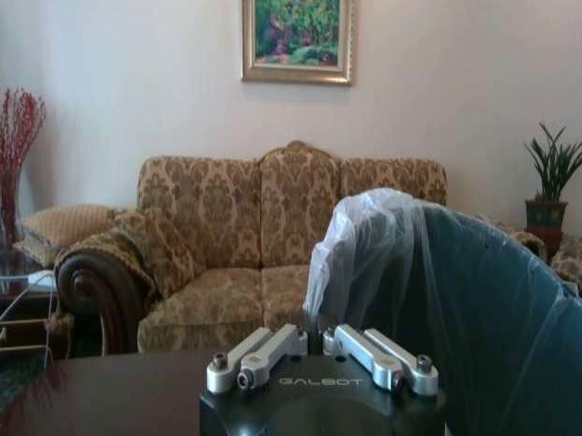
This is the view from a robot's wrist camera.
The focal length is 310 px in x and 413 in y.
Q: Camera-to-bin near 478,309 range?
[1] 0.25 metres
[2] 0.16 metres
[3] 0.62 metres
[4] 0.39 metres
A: 1
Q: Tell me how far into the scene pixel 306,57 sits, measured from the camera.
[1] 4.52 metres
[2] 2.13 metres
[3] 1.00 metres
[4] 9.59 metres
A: 2
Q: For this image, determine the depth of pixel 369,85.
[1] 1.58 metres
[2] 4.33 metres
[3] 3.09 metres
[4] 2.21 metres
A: 4
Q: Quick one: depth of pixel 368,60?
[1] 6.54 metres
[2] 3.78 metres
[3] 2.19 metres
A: 3
